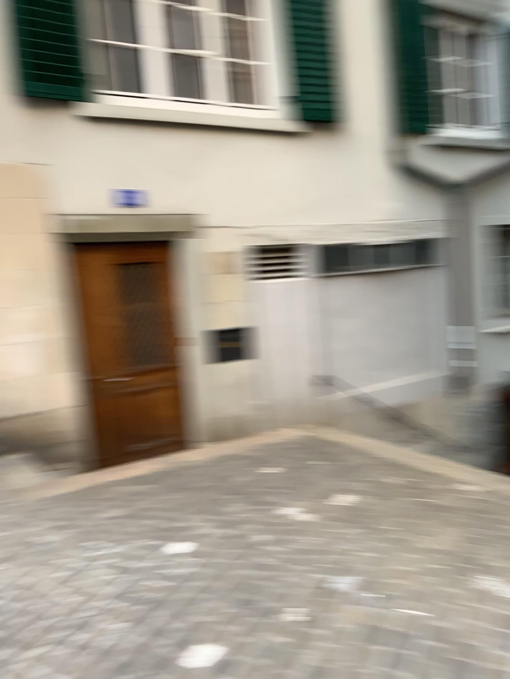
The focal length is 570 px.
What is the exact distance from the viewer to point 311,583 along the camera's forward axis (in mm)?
2348

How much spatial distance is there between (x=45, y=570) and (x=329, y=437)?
2674 mm

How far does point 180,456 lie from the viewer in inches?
172

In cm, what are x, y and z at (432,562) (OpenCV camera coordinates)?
(78, 100, 246)

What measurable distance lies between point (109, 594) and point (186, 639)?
0.47 metres

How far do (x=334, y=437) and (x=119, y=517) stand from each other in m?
2.12

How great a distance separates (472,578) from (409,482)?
3.77 feet

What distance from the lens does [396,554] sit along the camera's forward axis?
2.54 m

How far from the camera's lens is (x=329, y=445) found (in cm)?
446

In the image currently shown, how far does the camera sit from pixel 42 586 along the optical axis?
247 cm

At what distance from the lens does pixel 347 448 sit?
4340 mm

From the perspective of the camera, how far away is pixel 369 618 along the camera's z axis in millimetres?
2092

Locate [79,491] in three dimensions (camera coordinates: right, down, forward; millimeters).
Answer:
(-1123, 1025, 3662)

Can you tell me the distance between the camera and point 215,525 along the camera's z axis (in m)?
2.97

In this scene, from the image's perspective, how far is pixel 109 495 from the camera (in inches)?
138

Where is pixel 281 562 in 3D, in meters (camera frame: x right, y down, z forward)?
(0.12, 1.03, 2.54)
